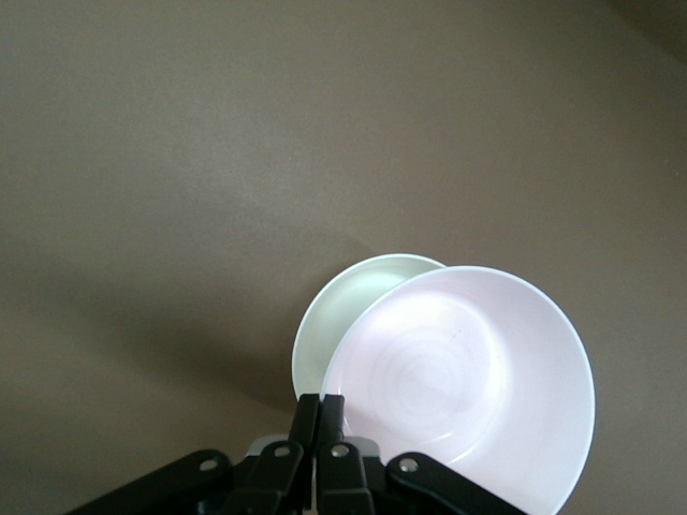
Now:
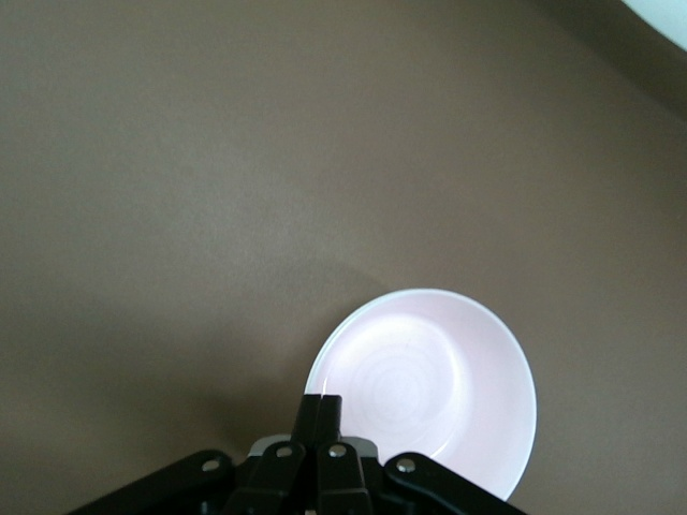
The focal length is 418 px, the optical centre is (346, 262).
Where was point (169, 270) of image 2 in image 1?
[182, 214]
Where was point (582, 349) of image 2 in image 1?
[563, 286]
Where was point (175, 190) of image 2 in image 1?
[184, 140]
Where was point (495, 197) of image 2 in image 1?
[485, 143]
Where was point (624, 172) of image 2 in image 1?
[614, 116]
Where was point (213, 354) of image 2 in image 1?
[224, 289]
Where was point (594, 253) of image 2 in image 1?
[579, 197]
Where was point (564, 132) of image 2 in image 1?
[556, 77]
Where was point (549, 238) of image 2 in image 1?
[536, 182]
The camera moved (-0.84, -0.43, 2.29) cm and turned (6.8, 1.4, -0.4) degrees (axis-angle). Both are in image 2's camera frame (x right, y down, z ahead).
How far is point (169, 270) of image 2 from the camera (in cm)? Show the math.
Match in image 1: (182, 214)
Lens distortion: small
Without the rotation = (182, 214) rotated by (-6.8, -1.4, 0.4) degrees = (171, 262)
Disparity in y = 262 - 270 = -8 px, too small to triangulate
Depth: about 21.9 cm
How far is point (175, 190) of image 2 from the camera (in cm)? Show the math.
Match in image 1: (184, 140)
Lens distortion: small
Without the rotation = (184, 140) rotated by (-6.8, -1.4, 0.4) degrees = (177, 190)
Disparity in x = 177 - 175 = 2 px, too small to triangulate
Depth: about 22.2 cm
